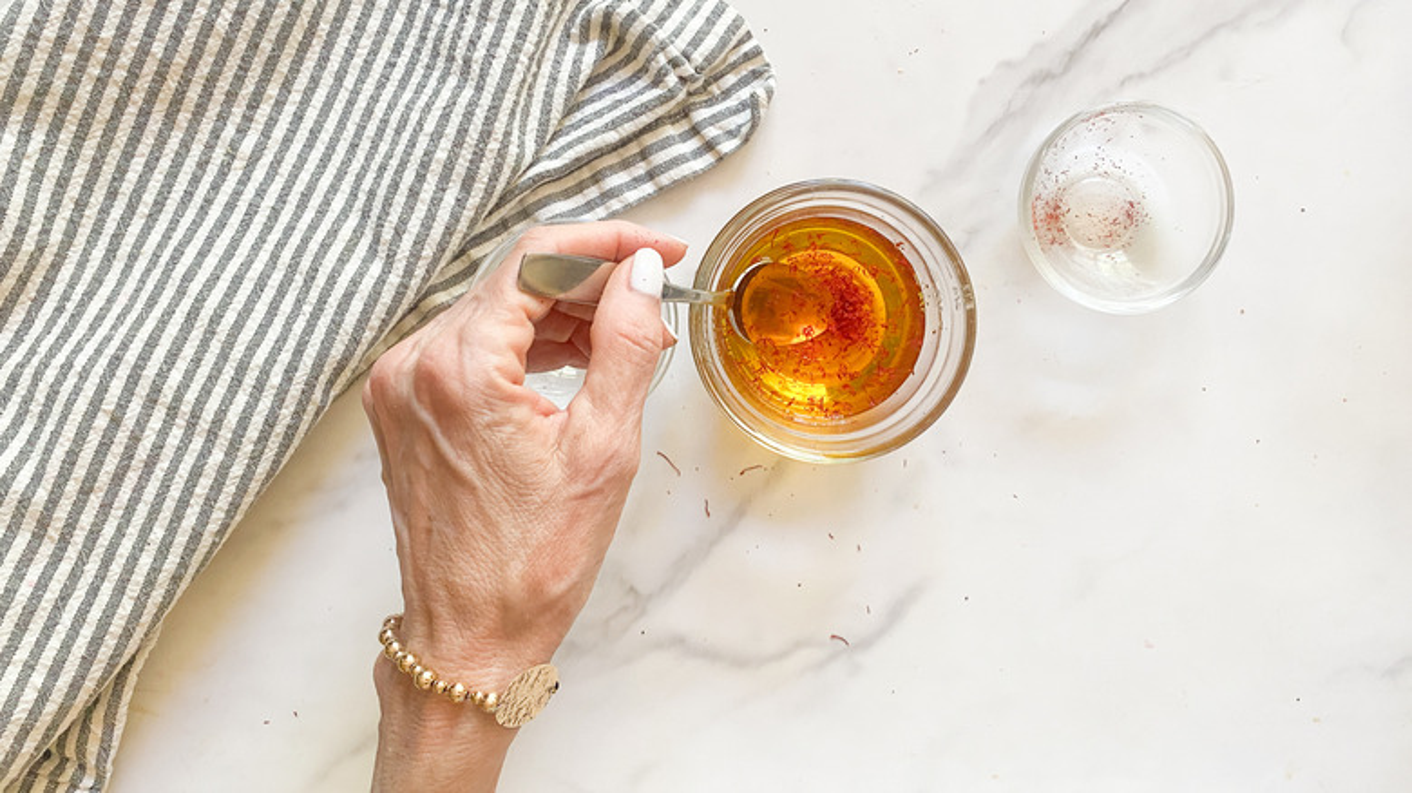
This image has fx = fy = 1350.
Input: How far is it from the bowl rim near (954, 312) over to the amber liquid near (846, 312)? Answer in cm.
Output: 3.9 cm
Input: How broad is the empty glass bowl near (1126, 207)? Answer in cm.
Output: 7.9 cm
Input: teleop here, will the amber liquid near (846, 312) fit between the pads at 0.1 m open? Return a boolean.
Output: true
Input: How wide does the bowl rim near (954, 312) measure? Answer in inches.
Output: 3.9 in
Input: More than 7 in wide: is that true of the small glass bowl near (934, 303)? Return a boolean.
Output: false
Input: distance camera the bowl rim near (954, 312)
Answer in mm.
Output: 482 mm
